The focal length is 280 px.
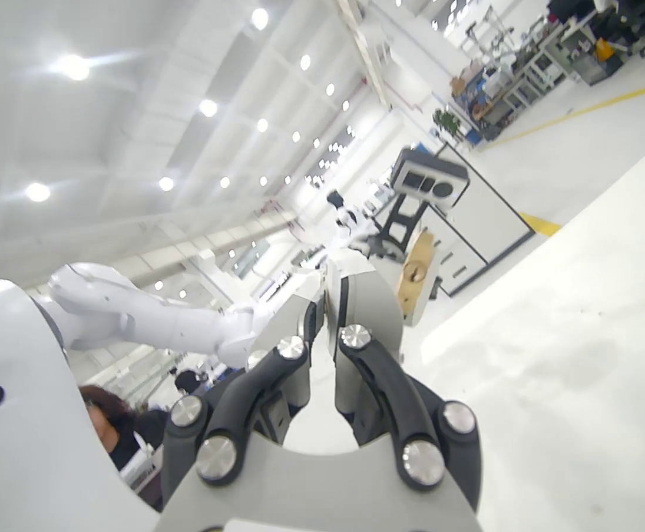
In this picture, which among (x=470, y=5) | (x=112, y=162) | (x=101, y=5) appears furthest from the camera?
(x=470, y=5)

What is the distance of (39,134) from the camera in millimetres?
2305

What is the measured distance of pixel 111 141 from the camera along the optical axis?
296.9cm

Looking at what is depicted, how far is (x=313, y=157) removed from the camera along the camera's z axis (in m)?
5.957

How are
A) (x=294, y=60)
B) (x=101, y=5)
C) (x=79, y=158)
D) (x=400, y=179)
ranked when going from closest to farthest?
(x=400, y=179) → (x=101, y=5) → (x=79, y=158) → (x=294, y=60)

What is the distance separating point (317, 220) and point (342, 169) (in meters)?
1.177

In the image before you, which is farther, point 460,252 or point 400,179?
point 460,252

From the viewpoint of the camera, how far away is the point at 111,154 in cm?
306.7

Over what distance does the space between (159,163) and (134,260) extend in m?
1.801

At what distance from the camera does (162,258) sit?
15.690ft

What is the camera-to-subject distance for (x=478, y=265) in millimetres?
2323

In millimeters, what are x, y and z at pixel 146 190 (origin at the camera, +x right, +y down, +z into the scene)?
(-2525, -1098, 3850)

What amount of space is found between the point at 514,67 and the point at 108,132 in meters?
6.456

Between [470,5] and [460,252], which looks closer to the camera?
[460,252]

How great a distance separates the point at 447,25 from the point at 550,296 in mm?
7245

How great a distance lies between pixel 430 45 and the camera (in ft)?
15.048

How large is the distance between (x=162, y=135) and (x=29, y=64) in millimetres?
1562

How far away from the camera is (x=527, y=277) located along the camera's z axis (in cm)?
47.2

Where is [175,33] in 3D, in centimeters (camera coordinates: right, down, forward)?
(-149.1, -239.0, 265.4)

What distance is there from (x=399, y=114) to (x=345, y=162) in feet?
4.598

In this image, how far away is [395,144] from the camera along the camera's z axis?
564.7 centimetres

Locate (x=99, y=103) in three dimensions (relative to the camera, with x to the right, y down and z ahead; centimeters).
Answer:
(-224.5, -164.9, 257.4)

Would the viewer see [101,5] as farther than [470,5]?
No
